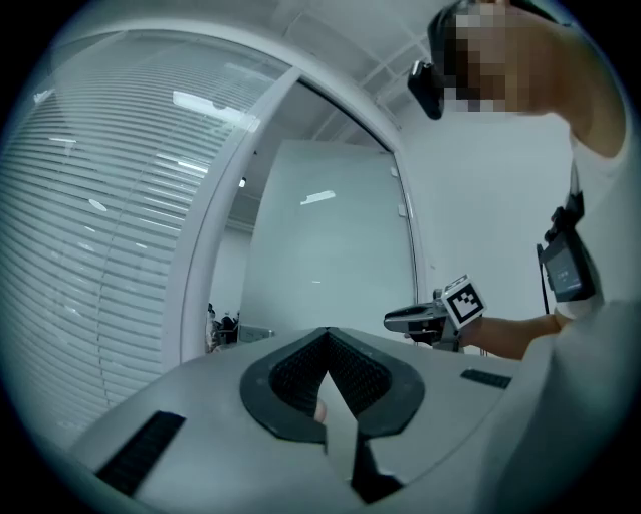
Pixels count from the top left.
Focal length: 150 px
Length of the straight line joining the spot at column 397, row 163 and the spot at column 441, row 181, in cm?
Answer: 38.1 cm.
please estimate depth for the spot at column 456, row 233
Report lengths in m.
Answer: 0.804 m.
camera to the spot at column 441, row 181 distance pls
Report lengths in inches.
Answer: 36.3 in.
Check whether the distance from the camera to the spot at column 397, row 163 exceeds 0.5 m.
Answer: Yes.
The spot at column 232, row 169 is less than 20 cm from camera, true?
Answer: No.
